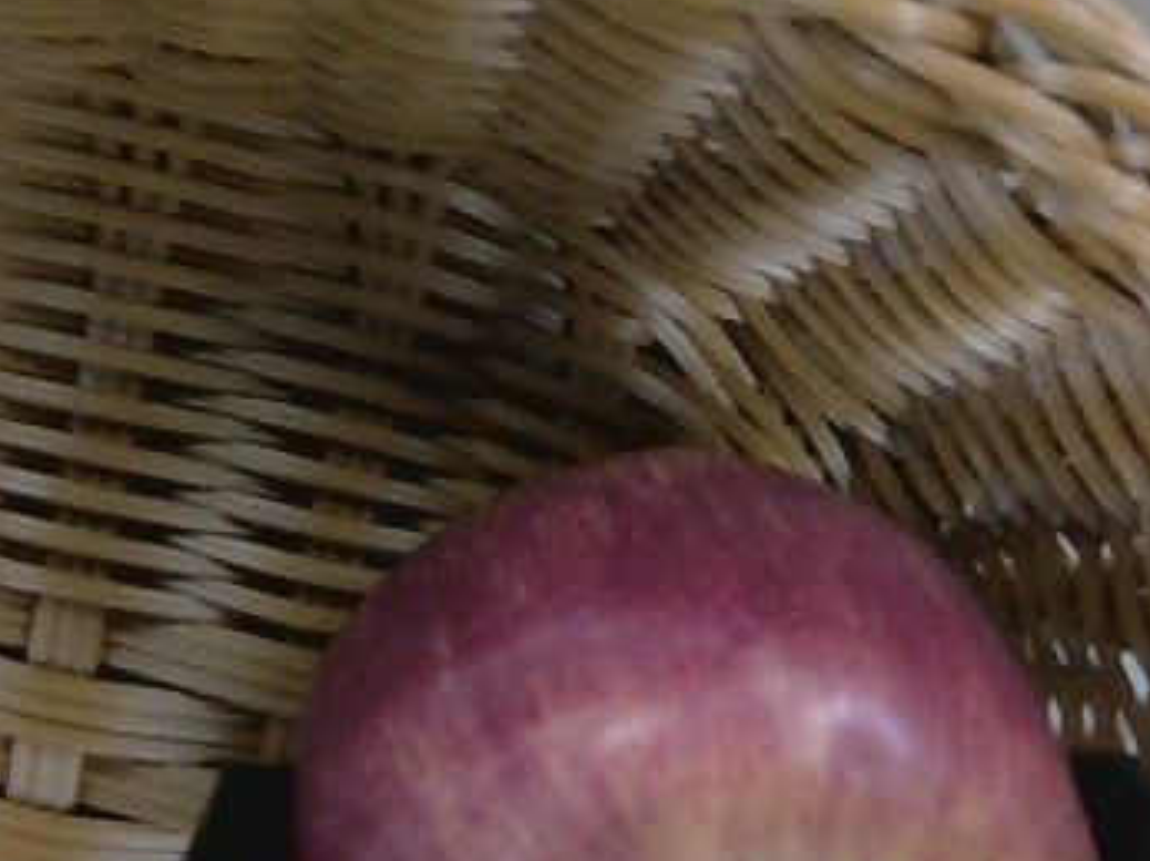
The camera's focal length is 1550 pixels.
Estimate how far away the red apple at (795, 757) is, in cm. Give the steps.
True size ≈ 6.7 cm
Edge pixels: (300, 757), (1065, 757)
Size in the image = 1065 − 300 = 765 px
Depth = focal length × true size / size in the image = 1550 × 6.7 / 765 = 13.6 cm
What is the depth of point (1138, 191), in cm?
14.0
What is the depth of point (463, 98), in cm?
17.6
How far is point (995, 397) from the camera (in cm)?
17.3
